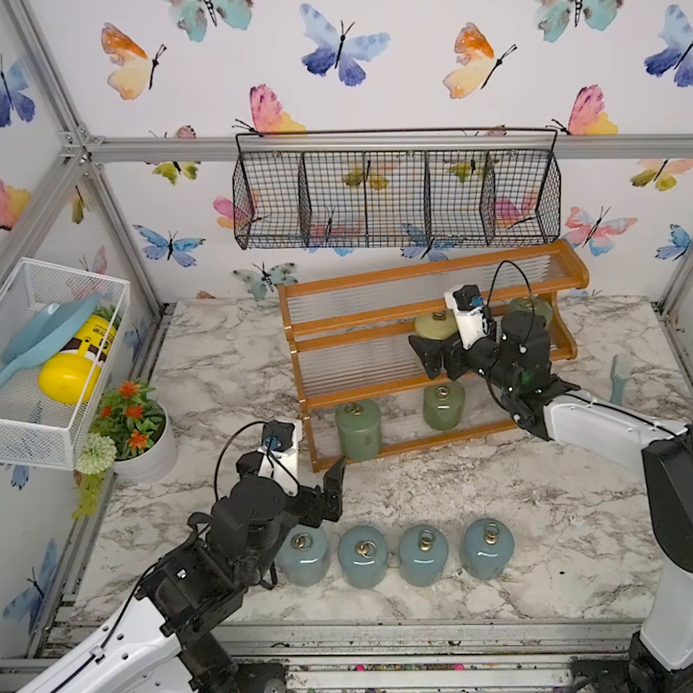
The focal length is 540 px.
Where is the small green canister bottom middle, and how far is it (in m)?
(443, 413), 0.978 m
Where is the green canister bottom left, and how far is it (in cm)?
(359, 420), 92.3 cm
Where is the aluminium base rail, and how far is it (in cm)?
(410, 672), 77.8 cm
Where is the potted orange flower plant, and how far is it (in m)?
(132, 436), 0.867 m
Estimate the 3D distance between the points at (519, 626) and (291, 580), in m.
0.362
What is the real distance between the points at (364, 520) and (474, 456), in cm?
23.5
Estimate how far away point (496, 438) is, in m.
1.017
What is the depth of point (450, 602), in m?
0.838
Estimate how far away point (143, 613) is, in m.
0.516
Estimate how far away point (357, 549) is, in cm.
79.5
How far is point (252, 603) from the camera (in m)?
0.838
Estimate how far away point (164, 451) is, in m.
0.881
